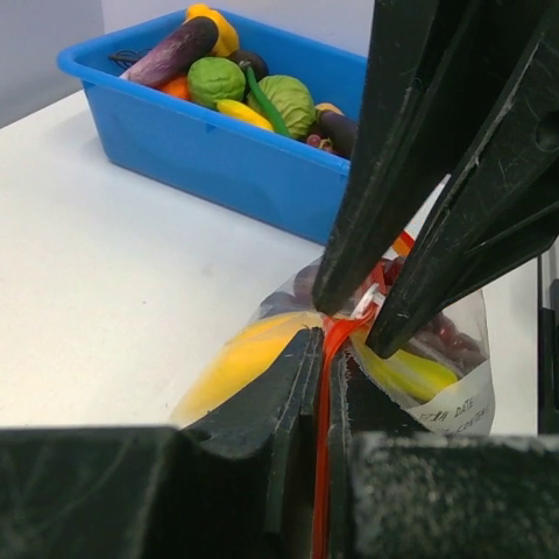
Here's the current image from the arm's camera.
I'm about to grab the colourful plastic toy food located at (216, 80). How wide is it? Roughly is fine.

7 cm

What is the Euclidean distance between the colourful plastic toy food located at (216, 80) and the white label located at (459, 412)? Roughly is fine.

55 cm

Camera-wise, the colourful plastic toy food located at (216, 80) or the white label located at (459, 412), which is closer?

the white label

